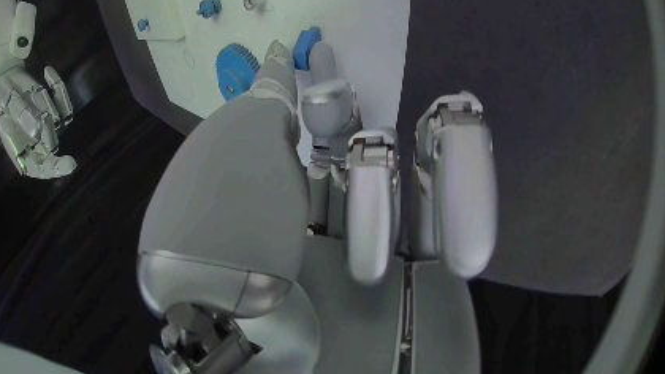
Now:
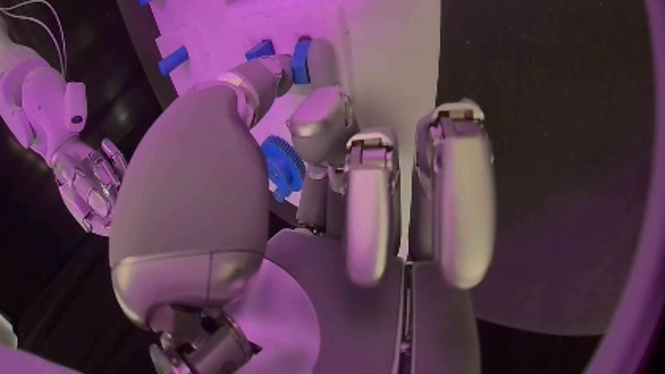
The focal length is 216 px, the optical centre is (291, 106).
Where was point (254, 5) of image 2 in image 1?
out of view
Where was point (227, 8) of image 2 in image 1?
out of view
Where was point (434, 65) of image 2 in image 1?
out of view
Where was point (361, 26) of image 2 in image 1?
out of view
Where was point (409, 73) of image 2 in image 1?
out of view
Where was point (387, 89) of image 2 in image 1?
out of view
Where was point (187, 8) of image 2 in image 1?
out of view
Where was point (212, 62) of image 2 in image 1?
out of view
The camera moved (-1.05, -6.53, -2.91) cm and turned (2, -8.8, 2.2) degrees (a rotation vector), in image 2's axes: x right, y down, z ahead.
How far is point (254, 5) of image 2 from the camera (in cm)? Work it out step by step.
In image 1: out of view, so can't triangulate
Estimated depth ~ 16.0 cm
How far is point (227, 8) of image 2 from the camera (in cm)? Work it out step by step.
In image 1: out of view, so can't triangulate
Estimated depth ~ 18.1 cm
